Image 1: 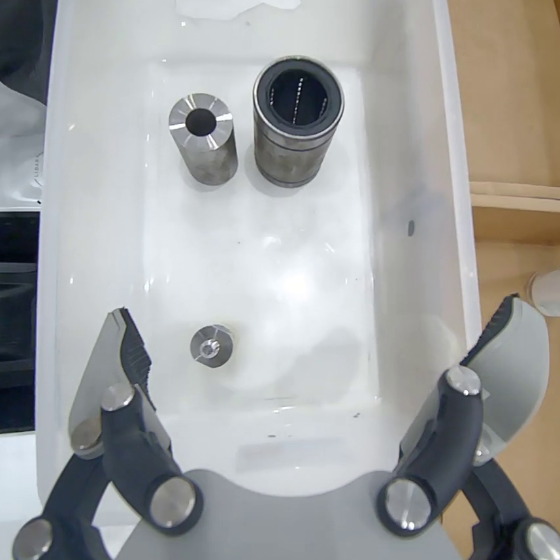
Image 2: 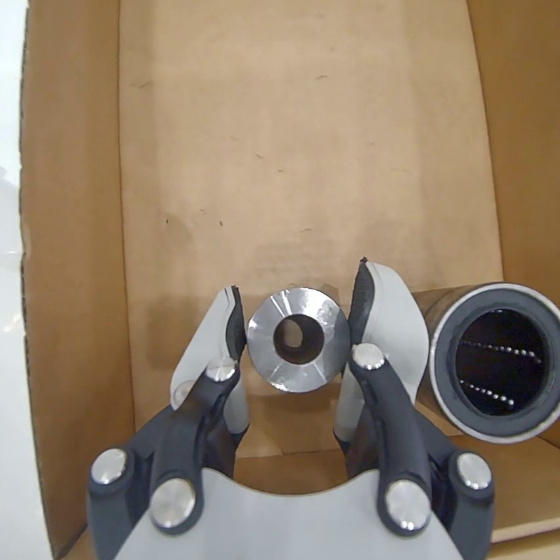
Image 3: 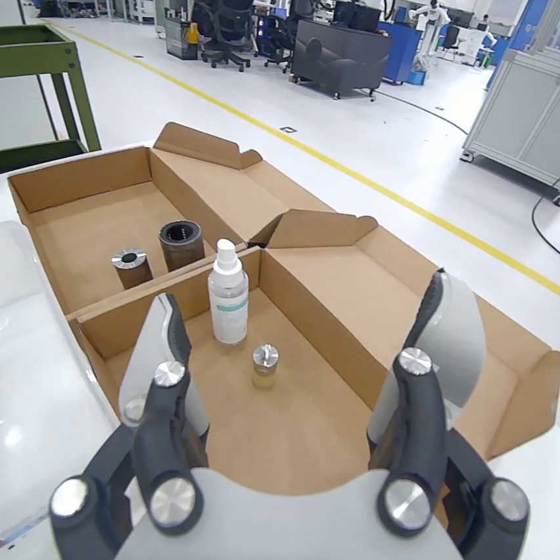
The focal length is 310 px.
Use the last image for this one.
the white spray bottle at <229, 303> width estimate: 39 mm
